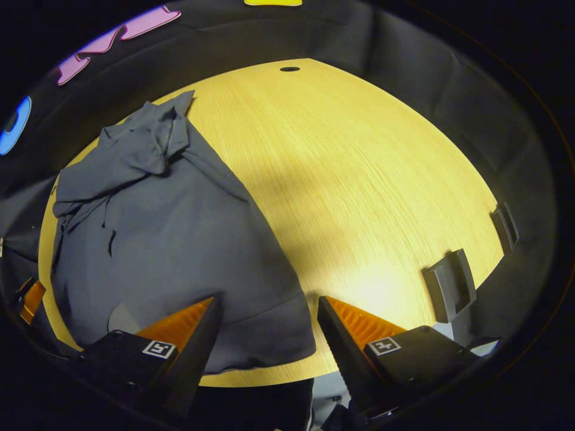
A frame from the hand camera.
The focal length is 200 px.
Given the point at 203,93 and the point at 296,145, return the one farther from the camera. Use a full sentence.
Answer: Measured from the camera, the farther of the point at 203,93 and the point at 296,145 is the point at 203,93.
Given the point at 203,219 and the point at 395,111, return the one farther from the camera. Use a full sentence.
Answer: Measured from the camera, the farther of the point at 203,219 and the point at 395,111 is the point at 395,111.
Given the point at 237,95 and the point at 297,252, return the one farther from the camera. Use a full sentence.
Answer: Measured from the camera, the farther of the point at 237,95 and the point at 297,252 is the point at 237,95.
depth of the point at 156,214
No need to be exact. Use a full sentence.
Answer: Relative to the camera, the point at 156,214 sits at a depth of 19 cm.
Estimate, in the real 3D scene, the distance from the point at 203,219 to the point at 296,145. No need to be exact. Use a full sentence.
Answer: The distance from the point at 203,219 to the point at 296,145 is 15 cm.
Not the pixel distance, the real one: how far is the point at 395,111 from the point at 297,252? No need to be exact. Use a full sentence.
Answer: The estimated distance from the point at 297,252 to the point at 395,111 is 32 cm.
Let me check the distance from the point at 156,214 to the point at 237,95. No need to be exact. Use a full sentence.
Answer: The distance from the point at 156,214 to the point at 237,95 is 31 cm.
